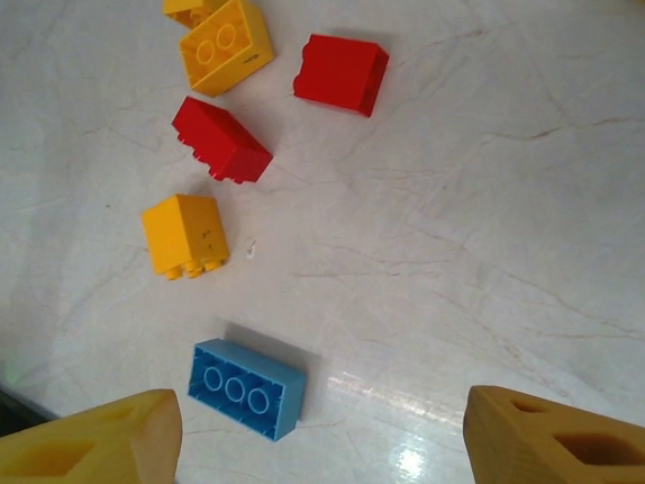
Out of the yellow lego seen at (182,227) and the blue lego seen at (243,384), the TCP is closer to the blue lego.
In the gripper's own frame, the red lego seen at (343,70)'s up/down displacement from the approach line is 5.5 centimetres up.
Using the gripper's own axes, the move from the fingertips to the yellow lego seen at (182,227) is 7.5 centimetres left, 2.6 centimetres down and 15.4 centimetres forward.
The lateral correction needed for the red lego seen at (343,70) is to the right.
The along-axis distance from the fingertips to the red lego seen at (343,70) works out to 15.7 centimetres.
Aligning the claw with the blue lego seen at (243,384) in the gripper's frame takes 3.9 centimetres left and 9.6 centimetres down.
